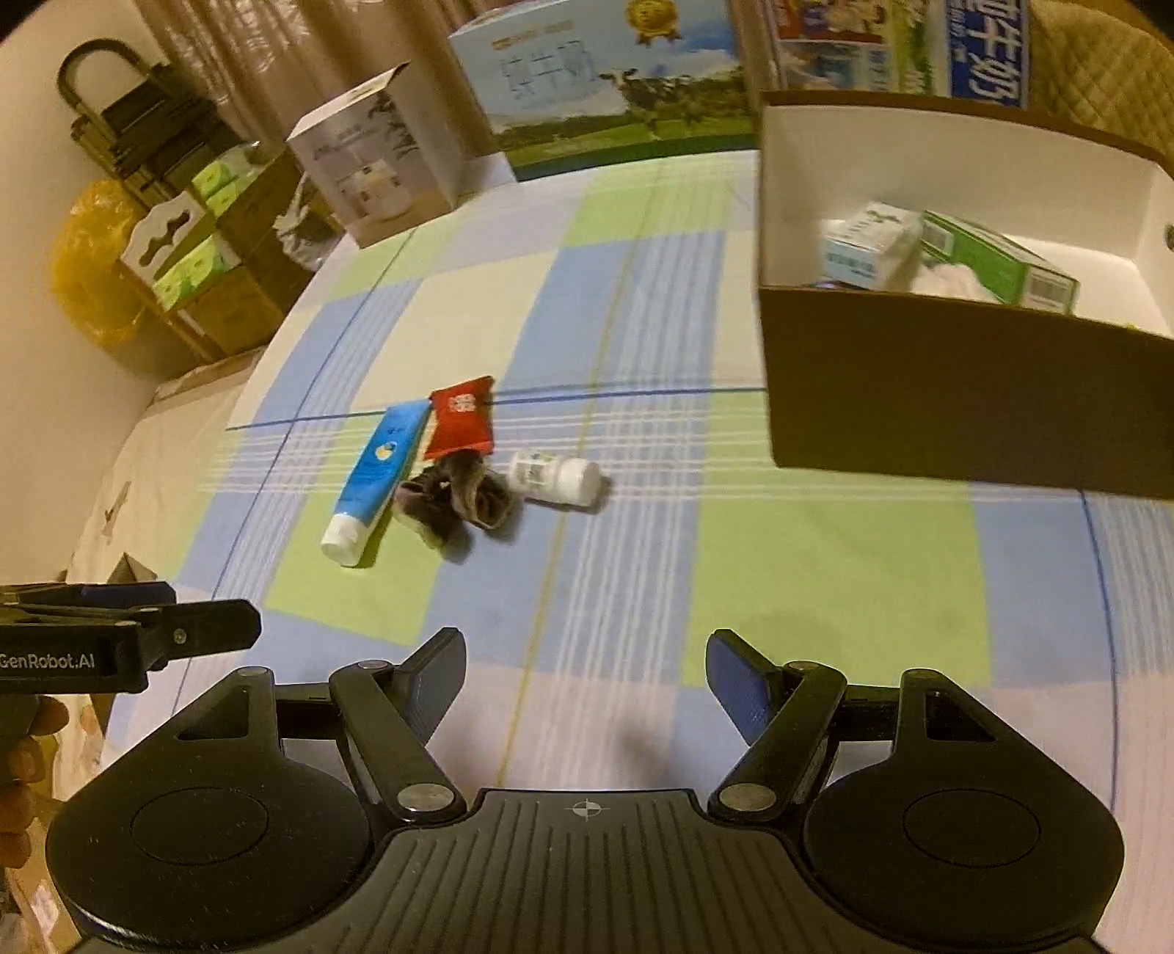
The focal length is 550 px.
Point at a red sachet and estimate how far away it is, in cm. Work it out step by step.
Pixel: (459, 414)
Edges: (433, 418), (491, 418)
Apparent size = 491 - 433 = 58 px
Real size ≈ 3.9 cm
Distance = focal length * real size / apparent size = 550 * 3.9 / 58 = 37.0 cm
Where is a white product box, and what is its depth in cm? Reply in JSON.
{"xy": [381, 161], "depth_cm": 48.6}
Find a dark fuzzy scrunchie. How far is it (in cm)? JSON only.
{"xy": [455, 496], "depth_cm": 29.3}
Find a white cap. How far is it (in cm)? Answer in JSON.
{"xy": [345, 539], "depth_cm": 31.6}
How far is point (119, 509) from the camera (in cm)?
108.3
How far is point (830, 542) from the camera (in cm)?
24.9
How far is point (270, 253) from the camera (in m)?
1.02
